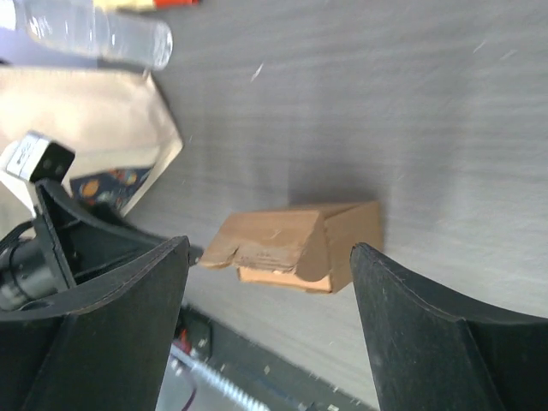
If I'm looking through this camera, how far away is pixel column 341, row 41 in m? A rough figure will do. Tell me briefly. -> That's 0.33 meters.
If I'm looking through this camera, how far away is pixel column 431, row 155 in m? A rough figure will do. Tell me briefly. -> That's 0.30 meters.
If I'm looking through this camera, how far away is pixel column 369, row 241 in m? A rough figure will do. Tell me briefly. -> That's 0.32 meters.
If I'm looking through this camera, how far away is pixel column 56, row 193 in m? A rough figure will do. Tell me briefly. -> That's 0.25 meters.
